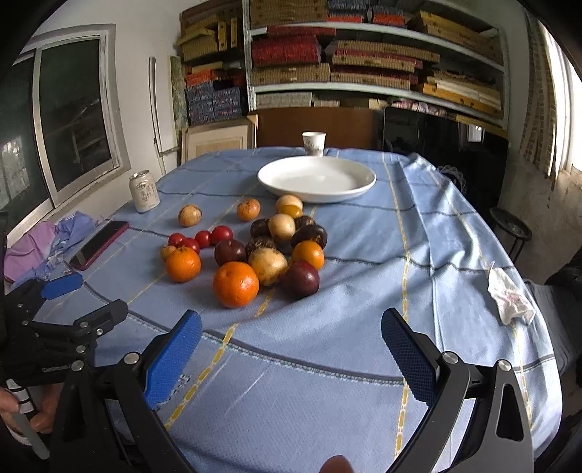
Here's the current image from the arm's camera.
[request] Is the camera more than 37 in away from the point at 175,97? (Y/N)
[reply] Y
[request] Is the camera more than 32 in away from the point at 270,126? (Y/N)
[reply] Y
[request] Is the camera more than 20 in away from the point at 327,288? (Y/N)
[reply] N
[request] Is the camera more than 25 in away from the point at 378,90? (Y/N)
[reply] Y
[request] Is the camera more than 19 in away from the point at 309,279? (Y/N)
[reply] N
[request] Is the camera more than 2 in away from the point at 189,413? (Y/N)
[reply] Y
